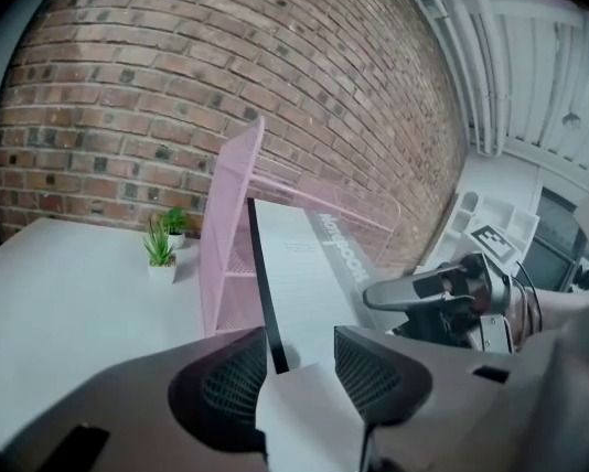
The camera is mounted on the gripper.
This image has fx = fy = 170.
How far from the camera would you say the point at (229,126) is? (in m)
The camera sees the point at (229,126) at a depth of 0.404 meters.
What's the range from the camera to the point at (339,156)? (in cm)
From where the picture was taken, the point at (339,156) is about 62.1 centimeters away.
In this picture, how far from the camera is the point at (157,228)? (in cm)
From the lens, the point at (157,228) is about 41.1 centimeters away.
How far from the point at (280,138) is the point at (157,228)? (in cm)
The direct distance between the point at (157,228) and the point at (280,138) works out to 46.3 centimeters.
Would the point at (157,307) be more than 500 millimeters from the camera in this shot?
no
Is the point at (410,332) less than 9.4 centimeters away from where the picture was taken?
no
